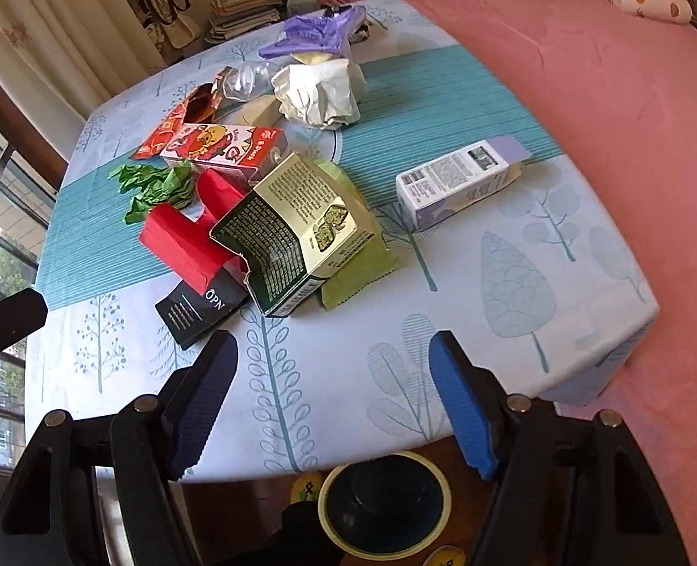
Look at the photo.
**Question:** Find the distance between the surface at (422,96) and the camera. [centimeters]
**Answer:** 32.1

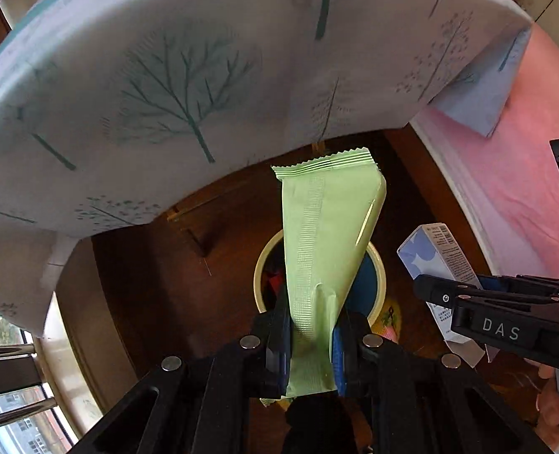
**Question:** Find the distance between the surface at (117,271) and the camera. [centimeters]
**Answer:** 66.6

